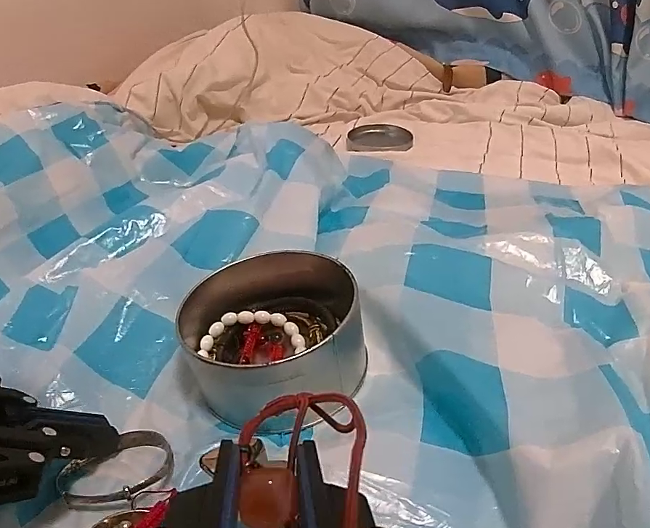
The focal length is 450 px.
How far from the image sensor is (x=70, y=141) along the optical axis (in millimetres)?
446

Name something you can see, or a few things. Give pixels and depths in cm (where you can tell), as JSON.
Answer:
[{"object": "amber stone", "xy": [270, 500], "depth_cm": 10.2}, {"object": "red cord", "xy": [354, 478]}]

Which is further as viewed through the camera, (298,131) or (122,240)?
(298,131)

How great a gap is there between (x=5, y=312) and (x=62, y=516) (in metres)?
0.198

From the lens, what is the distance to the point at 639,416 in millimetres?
183

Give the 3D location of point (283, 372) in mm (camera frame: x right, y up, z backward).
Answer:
(-18, -48, -193)

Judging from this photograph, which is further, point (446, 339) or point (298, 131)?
point (298, 131)

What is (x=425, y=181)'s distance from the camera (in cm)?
51.1

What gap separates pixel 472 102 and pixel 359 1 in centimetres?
40.4

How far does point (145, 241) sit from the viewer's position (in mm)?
332

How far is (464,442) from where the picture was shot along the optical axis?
0.190 m

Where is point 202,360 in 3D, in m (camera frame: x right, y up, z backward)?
(-0.057, -0.044, -0.197)

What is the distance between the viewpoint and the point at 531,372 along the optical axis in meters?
0.206

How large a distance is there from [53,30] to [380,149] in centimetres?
69.2

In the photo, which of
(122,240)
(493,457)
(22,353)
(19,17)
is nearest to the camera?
(493,457)

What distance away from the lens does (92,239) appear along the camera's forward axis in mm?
348

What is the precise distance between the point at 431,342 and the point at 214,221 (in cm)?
20.1

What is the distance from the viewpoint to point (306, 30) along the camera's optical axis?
0.957m
